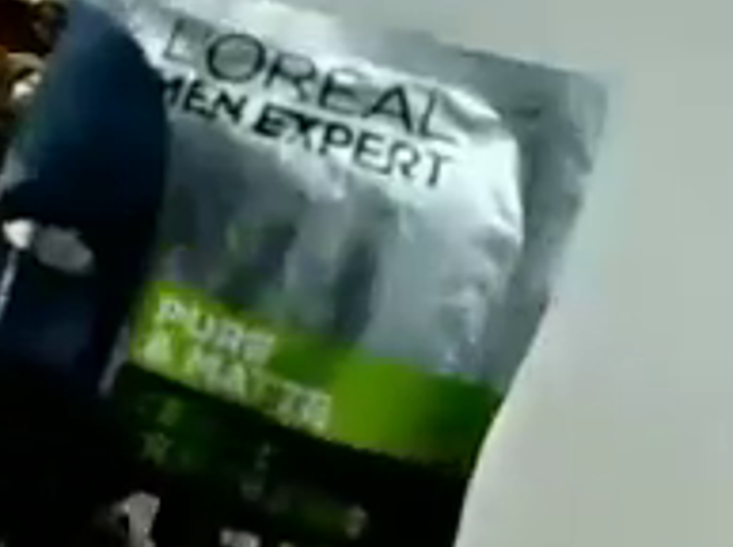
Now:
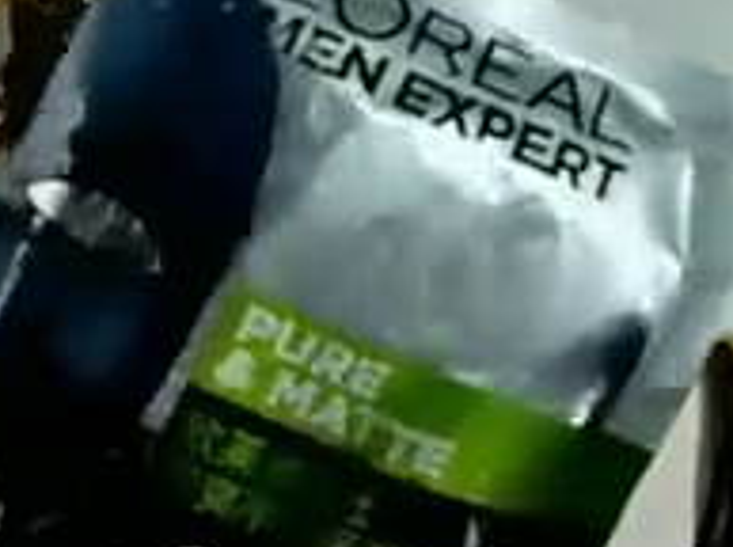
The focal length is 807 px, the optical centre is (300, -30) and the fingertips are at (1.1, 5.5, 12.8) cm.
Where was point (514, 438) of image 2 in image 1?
[382, 389]
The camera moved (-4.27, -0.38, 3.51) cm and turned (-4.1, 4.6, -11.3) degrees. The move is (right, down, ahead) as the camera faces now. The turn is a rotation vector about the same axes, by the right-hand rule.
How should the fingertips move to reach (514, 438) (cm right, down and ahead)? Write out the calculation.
Same point in image 1: (382, 389)
Lens distortion: too large to triangulate
Depth ≈ 10.5 cm
Right of the camera ≈ 3.2 cm
Down from the camera ≈ 7.1 cm
Offset = (right, down, depth) − fingertips = (3.2, 7.1, 10.5) − (1.1, 5.5, 12.8) = (2.1, 1.6, -2.3) cm
Between the fingers? maybe
